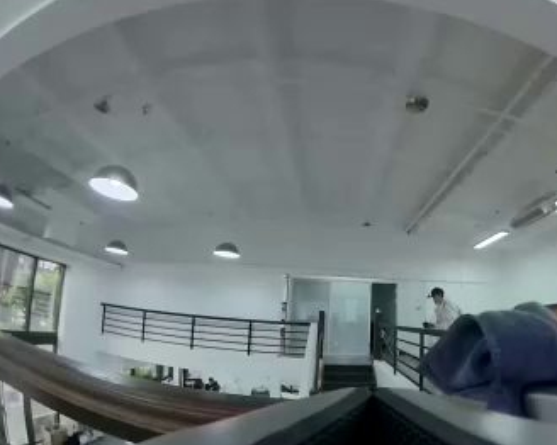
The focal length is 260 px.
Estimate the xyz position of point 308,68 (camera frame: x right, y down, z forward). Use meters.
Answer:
(0.237, -1.724, 2.756)

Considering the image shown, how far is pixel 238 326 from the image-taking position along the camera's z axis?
637.3 cm

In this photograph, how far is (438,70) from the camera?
220.3 centimetres

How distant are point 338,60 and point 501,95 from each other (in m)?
1.896

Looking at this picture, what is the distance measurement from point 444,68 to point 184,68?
9.411 feet

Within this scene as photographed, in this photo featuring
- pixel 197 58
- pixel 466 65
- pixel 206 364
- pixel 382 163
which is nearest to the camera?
pixel 466 65

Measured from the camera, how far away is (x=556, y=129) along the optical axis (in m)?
1.936

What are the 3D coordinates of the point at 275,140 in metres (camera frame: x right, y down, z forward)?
(-0.072, -1.255, 4.026)

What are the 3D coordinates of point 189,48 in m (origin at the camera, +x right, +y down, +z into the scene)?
(-1.065, -1.872, 2.709)

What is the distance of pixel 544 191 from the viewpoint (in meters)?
2.946

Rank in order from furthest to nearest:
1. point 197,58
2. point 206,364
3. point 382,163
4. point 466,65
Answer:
point 206,364 → point 382,163 → point 197,58 → point 466,65

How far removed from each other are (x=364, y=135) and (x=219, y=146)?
2.300 m

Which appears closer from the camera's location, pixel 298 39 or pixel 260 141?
pixel 298 39

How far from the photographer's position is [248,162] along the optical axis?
4.712 m

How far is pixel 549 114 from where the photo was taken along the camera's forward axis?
6.038ft

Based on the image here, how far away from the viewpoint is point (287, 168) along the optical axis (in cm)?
472.1

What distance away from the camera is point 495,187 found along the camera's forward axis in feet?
11.285

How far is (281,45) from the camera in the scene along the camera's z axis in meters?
2.551

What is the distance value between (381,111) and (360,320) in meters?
6.342

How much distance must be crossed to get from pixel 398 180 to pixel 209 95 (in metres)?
3.302

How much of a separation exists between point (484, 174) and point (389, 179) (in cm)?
167.3

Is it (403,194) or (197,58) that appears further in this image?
(403,194)

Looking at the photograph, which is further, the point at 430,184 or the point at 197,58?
the point at 430,184
